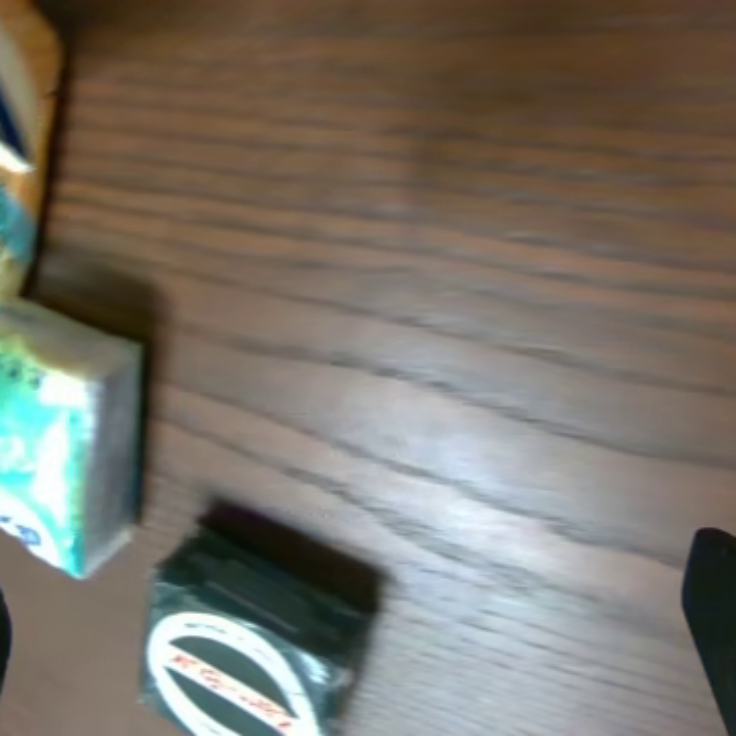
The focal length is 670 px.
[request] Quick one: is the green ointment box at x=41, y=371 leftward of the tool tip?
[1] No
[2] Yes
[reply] [2]
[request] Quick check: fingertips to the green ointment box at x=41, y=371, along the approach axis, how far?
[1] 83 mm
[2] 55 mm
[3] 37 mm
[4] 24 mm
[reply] [1]
